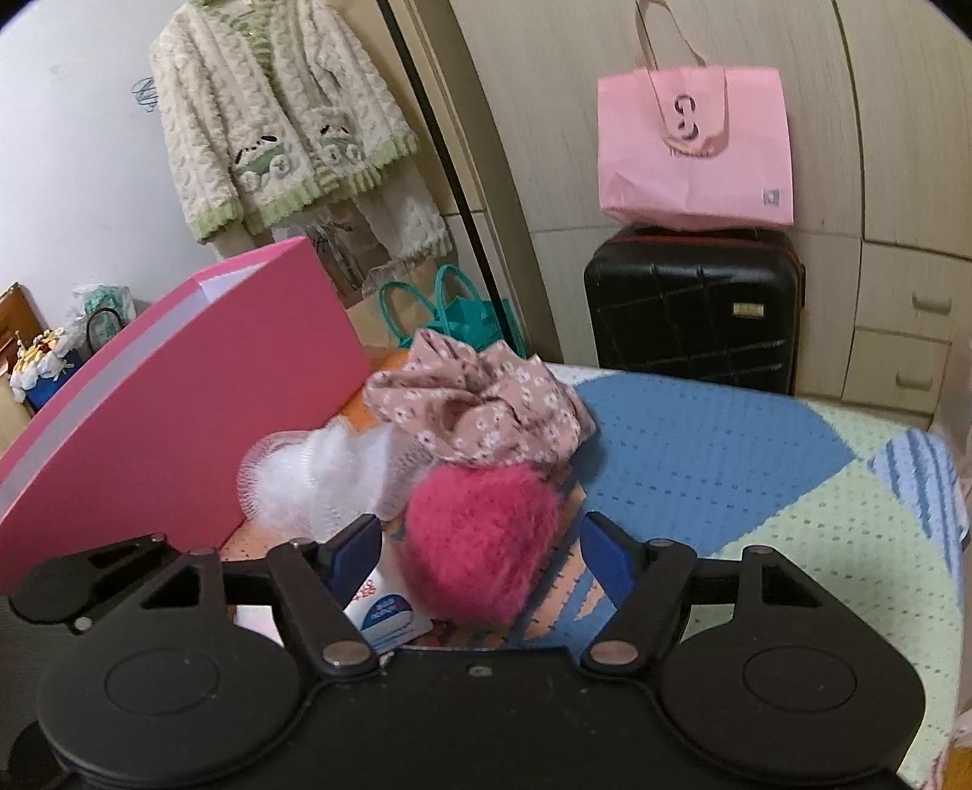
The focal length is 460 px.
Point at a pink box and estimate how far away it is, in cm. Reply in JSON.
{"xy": [251, 349], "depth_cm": 23.2}
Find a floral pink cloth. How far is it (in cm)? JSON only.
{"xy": [494, 407], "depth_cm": 17.0}
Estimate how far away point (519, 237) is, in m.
1.164
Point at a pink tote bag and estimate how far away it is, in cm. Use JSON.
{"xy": [693, 146], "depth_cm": 53.6}
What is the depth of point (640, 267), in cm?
64.1
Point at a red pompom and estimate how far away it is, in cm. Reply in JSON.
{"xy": [480, 530], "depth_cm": 14.1}
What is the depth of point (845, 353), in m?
0.700
